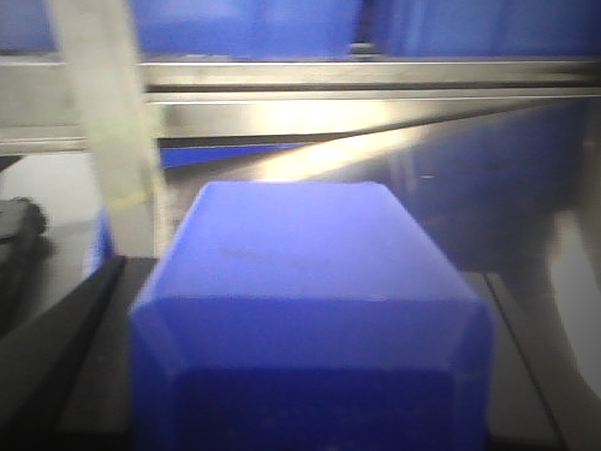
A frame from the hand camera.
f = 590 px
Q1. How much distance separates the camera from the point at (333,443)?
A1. 7.2 cm

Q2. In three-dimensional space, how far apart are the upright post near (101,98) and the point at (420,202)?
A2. 31.0 cm

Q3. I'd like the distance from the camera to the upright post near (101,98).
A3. 54.8 cm

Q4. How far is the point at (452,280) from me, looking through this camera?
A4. 7.6 cm

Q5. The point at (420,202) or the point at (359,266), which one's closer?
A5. the point at (359,266)

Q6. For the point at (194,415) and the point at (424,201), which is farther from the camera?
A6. the point at (424,201)

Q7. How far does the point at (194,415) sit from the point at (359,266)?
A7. 2.8 cm

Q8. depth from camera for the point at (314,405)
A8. 7.1 cm

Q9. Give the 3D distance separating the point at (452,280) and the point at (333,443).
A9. 2.4 cm

